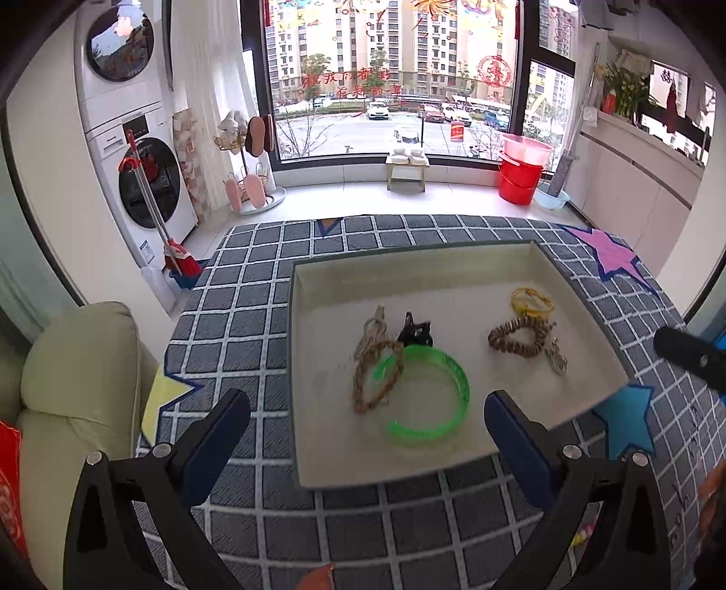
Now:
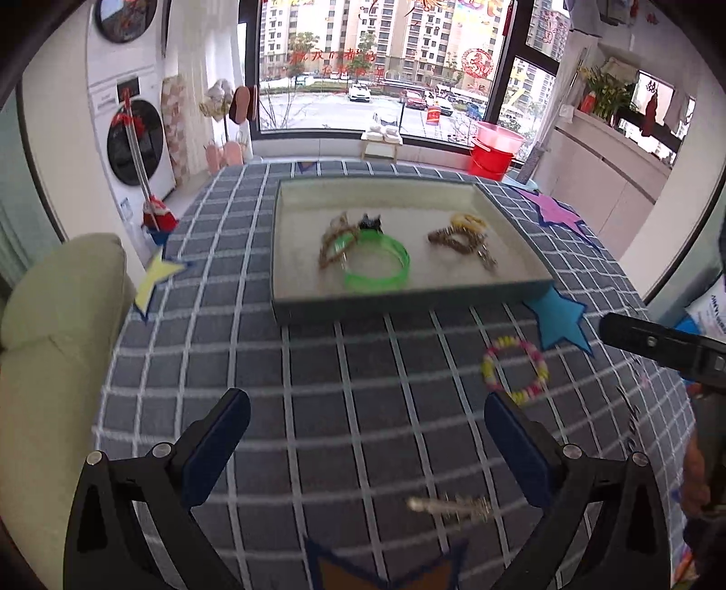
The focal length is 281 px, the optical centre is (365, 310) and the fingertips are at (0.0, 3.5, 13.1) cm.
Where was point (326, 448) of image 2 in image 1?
out of view
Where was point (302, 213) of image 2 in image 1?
[326, 308]
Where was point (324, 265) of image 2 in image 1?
[360, 409]
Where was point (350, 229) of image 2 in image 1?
[390, 343]
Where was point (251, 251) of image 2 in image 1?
[266, 370]
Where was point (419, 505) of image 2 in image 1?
out of view
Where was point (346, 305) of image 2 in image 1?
[392, 480]
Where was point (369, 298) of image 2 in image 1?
[422, 473]
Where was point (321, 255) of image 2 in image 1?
[355, 387]
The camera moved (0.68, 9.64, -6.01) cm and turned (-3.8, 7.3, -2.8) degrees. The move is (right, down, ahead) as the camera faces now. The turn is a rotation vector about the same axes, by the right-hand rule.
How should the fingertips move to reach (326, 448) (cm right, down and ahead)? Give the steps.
Same point in image 1: out of view, so can't triangulate
Estimated depth ≈ 16.6 cm
Right of the camera ≈ -2.5 cm
Down from the camera ≈ 9.0 cm
From the fingertips = (right, down, depth) - fingertips = (-2.5, 9.0, 16.6) - (0.0, 3.5, 13.1) = (-2.5, 5.5, 3.5) cm
If I closed now, would that point be between the fingertips? no
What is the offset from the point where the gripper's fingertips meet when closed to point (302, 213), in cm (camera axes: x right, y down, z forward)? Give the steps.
Same point in image 1: (326, 308)
Lens distortion: too large to triangulate
Estimated depth ≈ 32.1 cm
Right of the camera ≈ -7.7 cm
Down from the camera ≈ -11.7 cm
From the fingertips = (right, down, depth) - fingertips = (-7.7, -11.7, 32.1) - (0.0, 3.5, 13.1) = (-7.7, -15.2, 19.0) cm
If I closed now, would that point be between the fingertips? no
